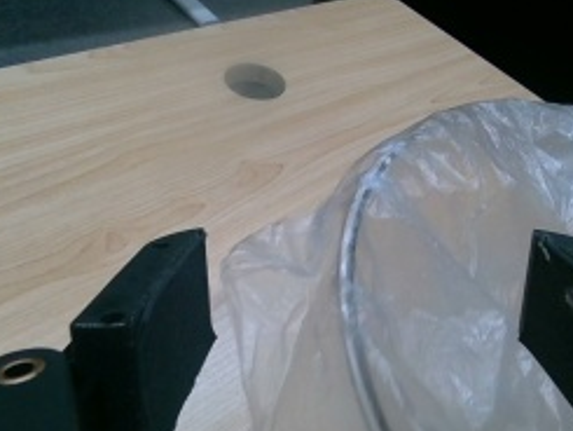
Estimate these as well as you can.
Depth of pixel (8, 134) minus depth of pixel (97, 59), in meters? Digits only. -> -0.070
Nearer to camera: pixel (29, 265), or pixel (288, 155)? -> pixel (29, 265)
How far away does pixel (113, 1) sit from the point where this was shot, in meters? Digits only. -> 1.701
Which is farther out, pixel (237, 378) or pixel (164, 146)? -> pixel (164, 146)
